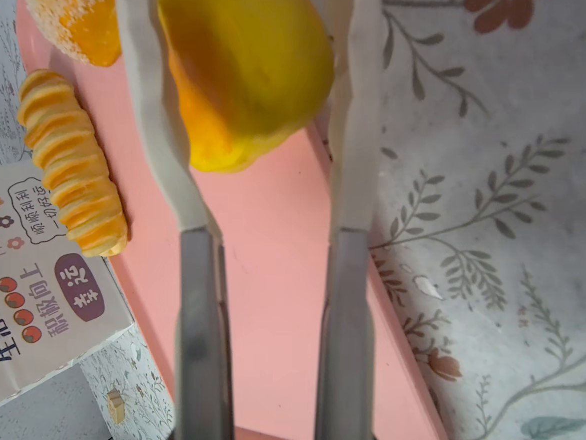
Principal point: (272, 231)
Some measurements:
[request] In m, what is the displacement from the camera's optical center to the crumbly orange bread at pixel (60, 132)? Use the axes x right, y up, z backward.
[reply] (-0.164, 0.071, -0.259)
